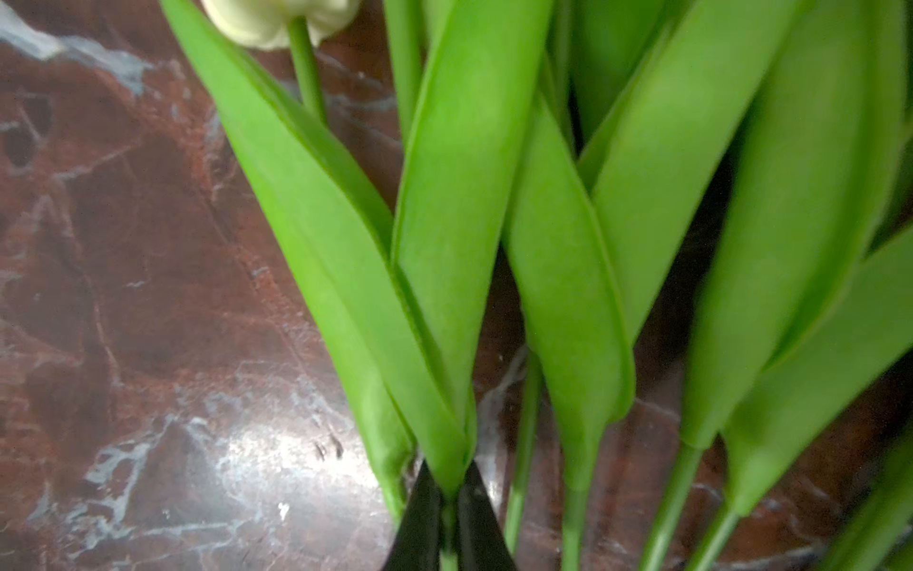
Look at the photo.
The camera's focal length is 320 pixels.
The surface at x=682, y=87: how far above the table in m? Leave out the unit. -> 0.029
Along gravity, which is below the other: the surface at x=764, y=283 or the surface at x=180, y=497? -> surface at x=180, y=497
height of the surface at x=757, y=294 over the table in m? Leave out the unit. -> 0.021
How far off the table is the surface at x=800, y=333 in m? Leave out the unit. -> 0.020
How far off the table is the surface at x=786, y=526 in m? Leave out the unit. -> 0.000
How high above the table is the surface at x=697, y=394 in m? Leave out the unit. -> 0.016
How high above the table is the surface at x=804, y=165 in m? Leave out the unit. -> 0.026
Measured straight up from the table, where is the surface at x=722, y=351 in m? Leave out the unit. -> 0.018
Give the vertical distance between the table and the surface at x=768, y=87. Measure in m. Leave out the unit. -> 0.026
